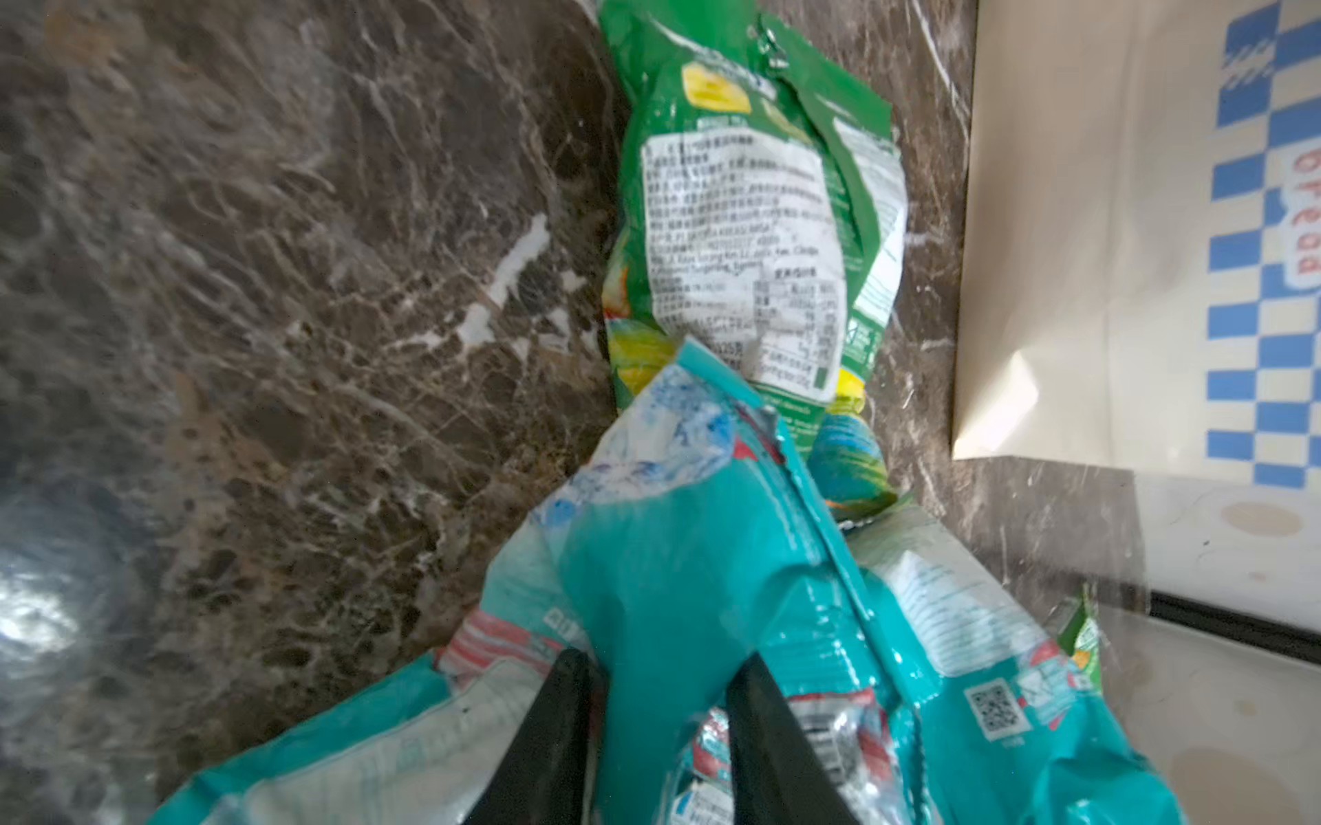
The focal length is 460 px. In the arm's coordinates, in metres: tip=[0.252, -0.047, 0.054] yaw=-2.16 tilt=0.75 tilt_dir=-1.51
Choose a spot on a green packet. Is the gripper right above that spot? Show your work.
Green packet: at (764, 196)
Going straight down, the gripper lands at: (561, 595)
Error right in the picture: about 0.032 m
Error up in the picture: about 0.097 m
Picture right, in the arm's axes = (cos(yaw), sin(yaw)) = (cos(-2.16), sin(-2.16)) = (-0.556, -0.831)
Picture up, in the arm's axes = (-sin(yaw), cos(yaw)) = (0.831, -0.556)
Move = error right * picture right + error up * picture up = 0.032 * (-0.556, -0.831) + 0.097 * (0.831, -0.556) = (0.063, -0.081) m
Target = tip + move = (0.252, -0.047) + (0.063, -0.081) = (0.315, -0.128) m
Distance to move = sqrt(0.063^2 + (-0.081)^2) = 0.103 m
Lined up (within 0.02 m)? 0.103 >= 0.02, so no
